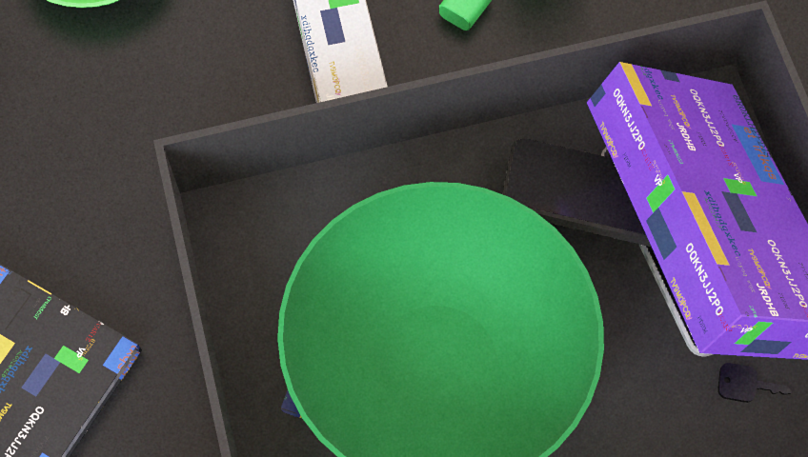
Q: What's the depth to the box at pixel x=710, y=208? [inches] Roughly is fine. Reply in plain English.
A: Somewhere near 30 inches.
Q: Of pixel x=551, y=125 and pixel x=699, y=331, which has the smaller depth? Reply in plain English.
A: Pixel x=699, y=331.
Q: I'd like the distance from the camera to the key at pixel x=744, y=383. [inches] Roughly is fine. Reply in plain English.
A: Approximately 33 inches.
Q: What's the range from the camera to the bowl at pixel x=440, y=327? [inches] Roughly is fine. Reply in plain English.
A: Maybe 33 inches.
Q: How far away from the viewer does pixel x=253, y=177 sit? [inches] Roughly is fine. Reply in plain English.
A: 35 inches from the camera.
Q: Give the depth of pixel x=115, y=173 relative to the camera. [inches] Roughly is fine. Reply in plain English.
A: 35 inches, roughly.
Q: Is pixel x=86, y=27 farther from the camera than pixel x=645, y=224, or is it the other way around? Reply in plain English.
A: Pixel x=86, y=27 is the farther one.
